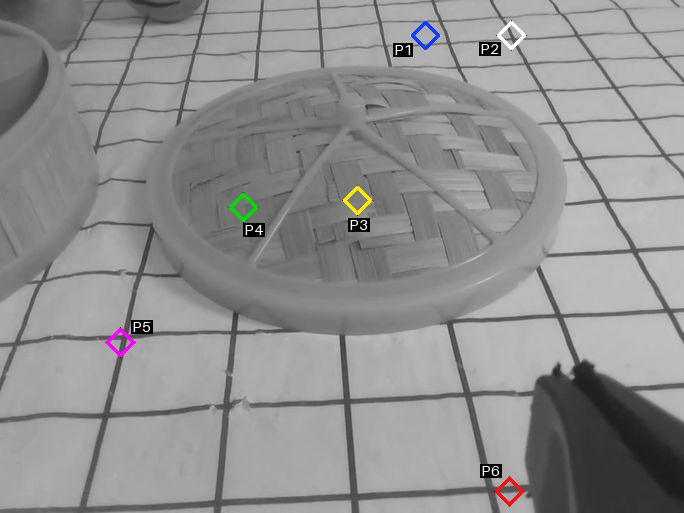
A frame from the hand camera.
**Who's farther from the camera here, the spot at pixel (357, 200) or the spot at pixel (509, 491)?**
The spot at pixel (357, 200).

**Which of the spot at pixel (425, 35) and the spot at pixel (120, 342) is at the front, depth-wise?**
The spot at pixel (120, 342).

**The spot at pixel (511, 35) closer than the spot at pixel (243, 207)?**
Nope.

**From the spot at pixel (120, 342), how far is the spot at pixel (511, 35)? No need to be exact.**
Roughly 38 centimeters.

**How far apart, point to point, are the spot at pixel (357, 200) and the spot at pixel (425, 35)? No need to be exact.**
Roughly 25 centimeters.

